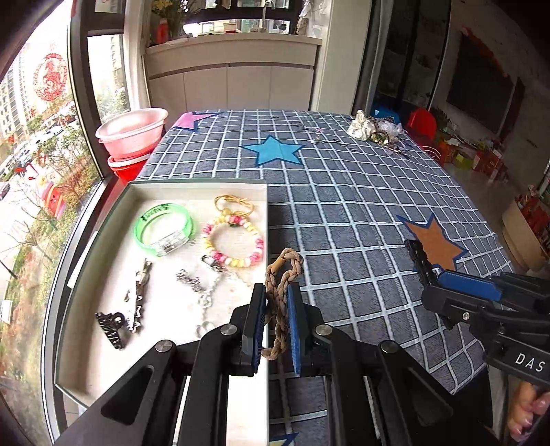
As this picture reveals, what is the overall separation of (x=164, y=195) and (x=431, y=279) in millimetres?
331

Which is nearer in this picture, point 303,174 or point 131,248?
point 131,248

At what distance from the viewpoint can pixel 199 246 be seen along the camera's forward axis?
0.232 metres

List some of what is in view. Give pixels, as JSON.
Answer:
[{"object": "tray", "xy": [265, 220]}, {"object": "braided bracelet", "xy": [283, 302]}]

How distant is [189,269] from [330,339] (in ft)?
0.587

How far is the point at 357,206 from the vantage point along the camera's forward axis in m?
0.302

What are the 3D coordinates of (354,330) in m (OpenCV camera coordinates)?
(0.077, 0.096, 0.186)

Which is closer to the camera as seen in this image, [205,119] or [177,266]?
[177,266]

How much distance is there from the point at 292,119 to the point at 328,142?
158mm

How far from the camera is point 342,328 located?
0.187 m

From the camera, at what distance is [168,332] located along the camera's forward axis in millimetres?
166

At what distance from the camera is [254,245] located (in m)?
0.241

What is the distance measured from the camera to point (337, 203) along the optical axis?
0.305 meters

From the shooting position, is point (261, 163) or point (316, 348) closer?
point (316, 348)

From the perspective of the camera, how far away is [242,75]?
108.5 cm

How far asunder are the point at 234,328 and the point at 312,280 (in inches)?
5.92

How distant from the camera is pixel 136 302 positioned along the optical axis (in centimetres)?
17.2

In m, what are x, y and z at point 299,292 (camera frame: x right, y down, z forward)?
(0.012, 0.031, 0.113)
